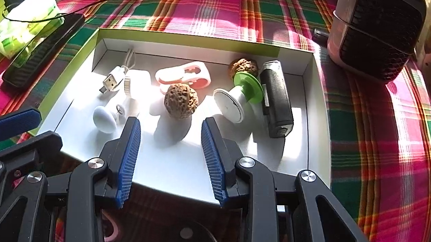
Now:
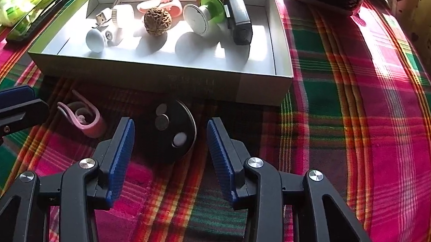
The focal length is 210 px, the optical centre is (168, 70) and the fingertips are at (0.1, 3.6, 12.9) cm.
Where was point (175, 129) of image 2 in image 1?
out of view
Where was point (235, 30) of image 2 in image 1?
[275, 125]
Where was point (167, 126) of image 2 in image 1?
out of view
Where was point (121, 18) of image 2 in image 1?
[135, 87]
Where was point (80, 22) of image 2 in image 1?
[84, 77]
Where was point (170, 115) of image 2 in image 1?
out of view
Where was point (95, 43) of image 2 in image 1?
[104, 125]
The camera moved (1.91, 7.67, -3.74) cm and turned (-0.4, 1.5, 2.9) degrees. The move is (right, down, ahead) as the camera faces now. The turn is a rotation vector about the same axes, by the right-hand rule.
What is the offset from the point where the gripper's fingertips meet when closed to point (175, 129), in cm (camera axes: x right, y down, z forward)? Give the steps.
In image 1: out of view, so can't triangulate
Estimated depth ≈ 12.8 cm
Right of the camera = (x - centre x) * depth / focal length = (175 - 168) * 12.8 / 210 = 0.4 cm
Down from the camera = (y - centre y) * depth / focal length = (129 - 70) * 12.8 / 210 = 3.6 cm
Offset = (right, down, depth) - fingertips = (0.4, 3.6, 12.8) - (0.1, 3.6, 12.9) = (0.3, 0.0, -0.1) cm
Would the fingertips close on that exact spot? yes
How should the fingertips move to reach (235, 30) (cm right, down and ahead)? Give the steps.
In image 1: (275, 125)
Lens distortion: too large to triangulate
Estimated depth ≈ 18.3 cm
Right of the camera ≈ 6.2 cm
Down from the camera ≈ -3.7 cm
Offset = (right, down, depth) - fingertips = (6.2, -3.7, 18.3) - (0.1, 3.6, 12.9) = (6.1, -7.3, 5.4) cm
Would the fingertips close on that exact spot? no
